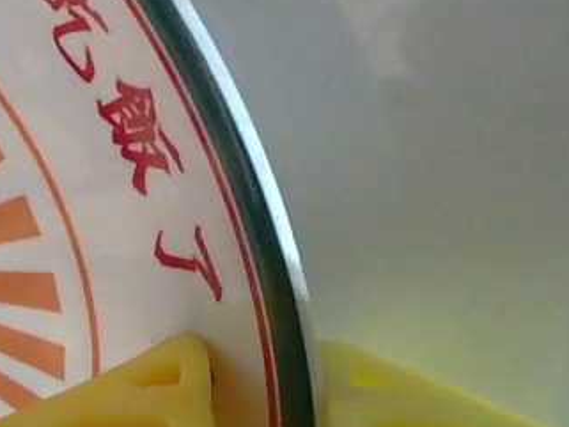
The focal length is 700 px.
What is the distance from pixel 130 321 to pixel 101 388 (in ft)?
0.057

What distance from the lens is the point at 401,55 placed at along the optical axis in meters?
0.079

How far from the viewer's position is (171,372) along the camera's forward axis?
8.5 centimetres

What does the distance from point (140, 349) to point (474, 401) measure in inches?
1.76

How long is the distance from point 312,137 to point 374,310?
0.080 ft

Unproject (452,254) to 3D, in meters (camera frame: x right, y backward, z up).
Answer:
(0.020, -0.086, -0.005)

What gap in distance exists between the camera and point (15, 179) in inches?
3.90

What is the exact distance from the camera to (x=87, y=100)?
0.282 ft

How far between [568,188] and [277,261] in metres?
0.033

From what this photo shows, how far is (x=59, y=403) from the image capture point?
0.076m

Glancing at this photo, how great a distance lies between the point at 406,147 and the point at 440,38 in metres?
0.014

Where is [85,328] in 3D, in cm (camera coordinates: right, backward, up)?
(-2.8, -10.1, -1.6)

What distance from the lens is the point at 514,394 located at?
0.090 m

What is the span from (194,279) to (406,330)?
28 millimetres

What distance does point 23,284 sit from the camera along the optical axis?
0.341 feet

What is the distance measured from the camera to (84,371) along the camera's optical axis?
105mm

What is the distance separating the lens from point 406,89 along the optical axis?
3.16 inches

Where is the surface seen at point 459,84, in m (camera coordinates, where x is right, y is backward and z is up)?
(0.020, -0.078, 0.015)
